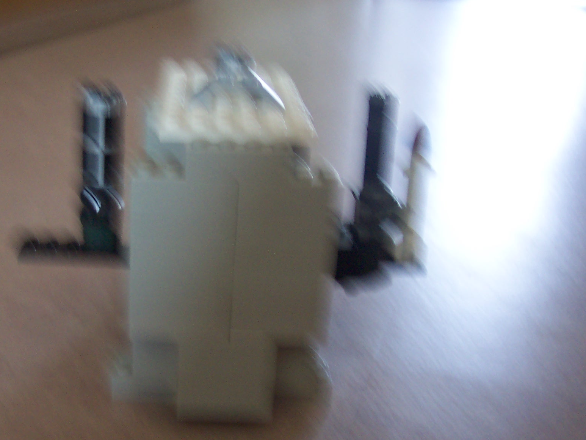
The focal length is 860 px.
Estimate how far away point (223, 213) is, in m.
0.27
